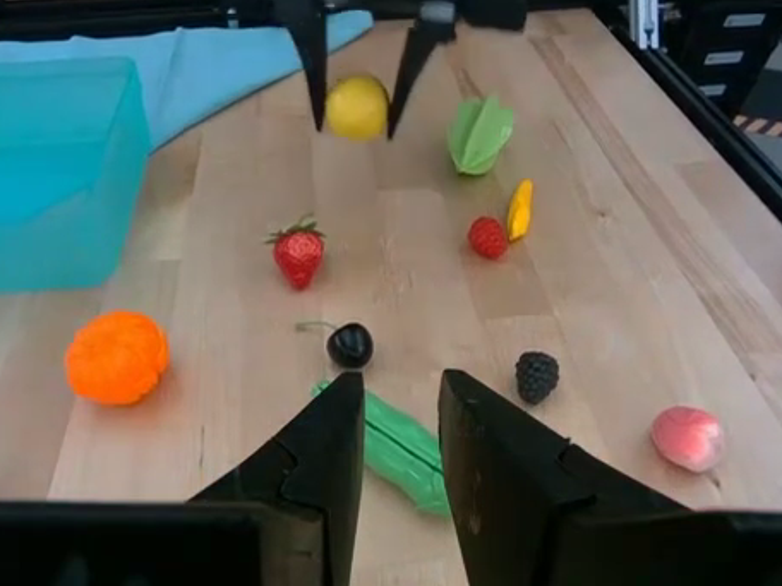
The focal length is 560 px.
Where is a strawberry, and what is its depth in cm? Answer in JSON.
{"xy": [297, 242], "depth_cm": 34.2}
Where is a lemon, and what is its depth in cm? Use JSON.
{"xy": [357, 100], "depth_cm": 35.8}
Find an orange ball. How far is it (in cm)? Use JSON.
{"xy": [117, 353], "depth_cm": 27.8}
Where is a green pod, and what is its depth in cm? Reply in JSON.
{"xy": [400, 442], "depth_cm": 25.2}
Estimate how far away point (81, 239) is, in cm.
33.1
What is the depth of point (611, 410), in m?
0.288
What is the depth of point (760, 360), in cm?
30.8
